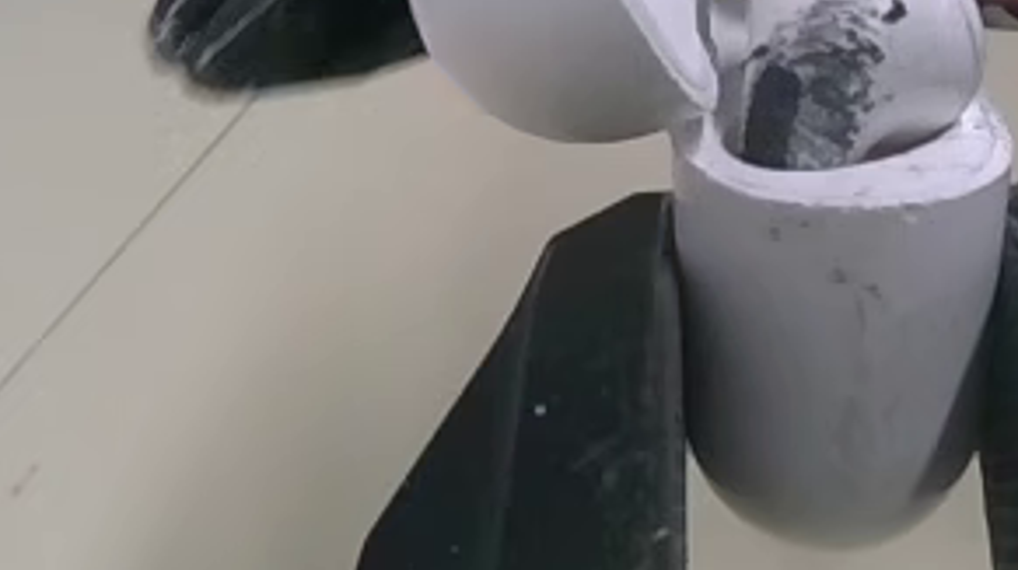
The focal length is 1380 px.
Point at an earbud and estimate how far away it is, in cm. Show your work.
Pixel: (865, 36)
Edges: (750, 45), (981, 45)
Apparent span = 981 − 750 = 231 px
Actual span ≈ 1.4 cm
Depth = focal length × actual span ÷ apparent span = 1380 × 1.4 ÷ 231 = 8.4 cm
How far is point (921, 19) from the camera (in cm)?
7.9
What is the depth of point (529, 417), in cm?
7.0
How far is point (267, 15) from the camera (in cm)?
10.8
